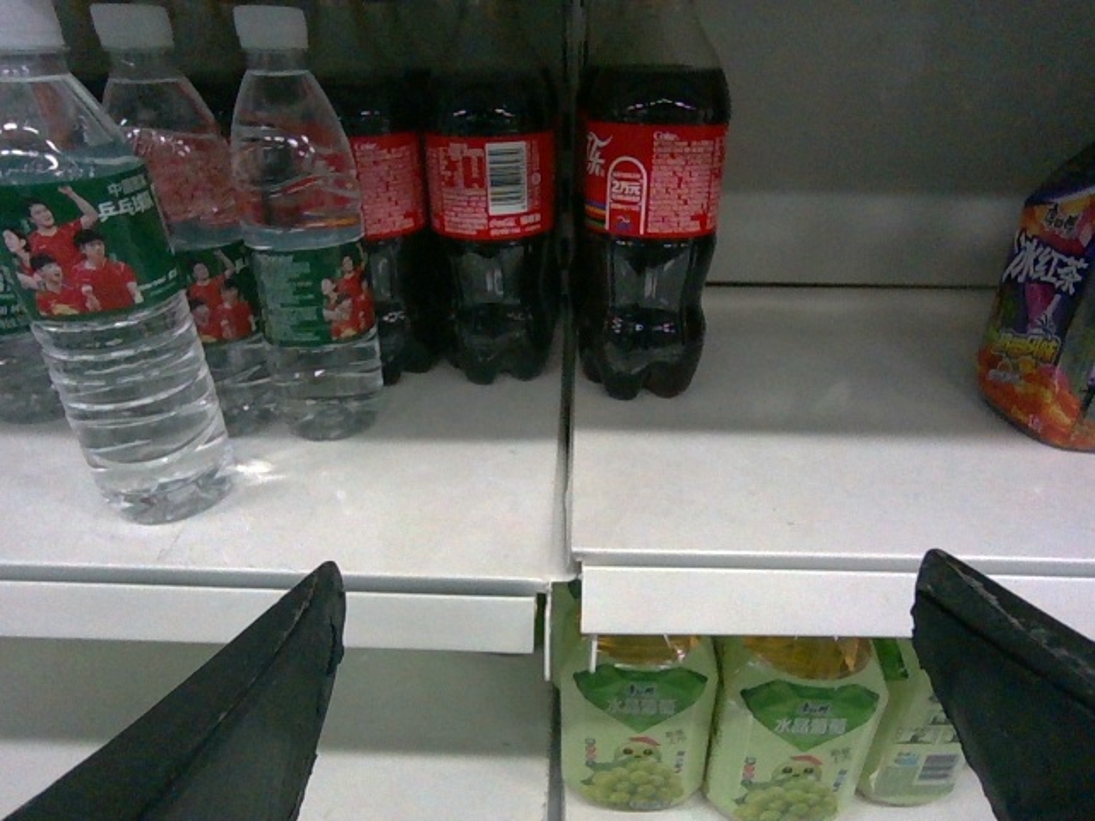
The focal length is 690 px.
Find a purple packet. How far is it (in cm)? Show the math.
Pixel: (1046, 324)
Edges: (1035, 190), (1035, 438)
Span in the image = 438 − 190 = 248 px
Actual span ≈ 13.9 cm
Depth = focal length × actual span / span in the image = 690 × 13.9 / 248 = 38.7 cm
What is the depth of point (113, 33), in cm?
30.9
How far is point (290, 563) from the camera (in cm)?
31.7
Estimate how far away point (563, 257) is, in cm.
48.7
